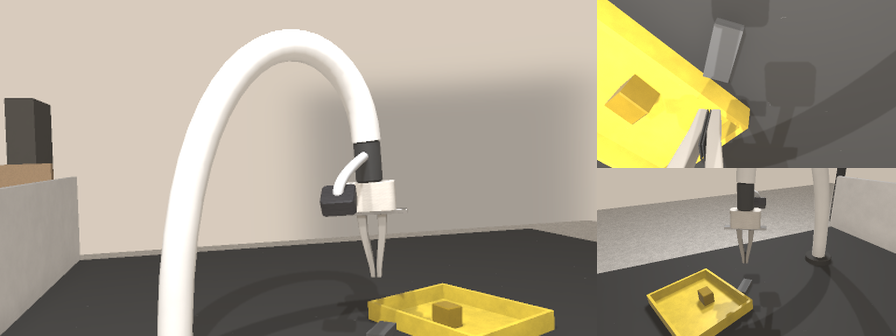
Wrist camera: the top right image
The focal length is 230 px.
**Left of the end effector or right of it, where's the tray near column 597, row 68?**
left

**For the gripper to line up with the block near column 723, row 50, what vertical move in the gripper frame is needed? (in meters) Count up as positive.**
+0.009

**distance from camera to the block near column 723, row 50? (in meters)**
0.230

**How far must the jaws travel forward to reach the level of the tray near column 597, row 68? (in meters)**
0.099

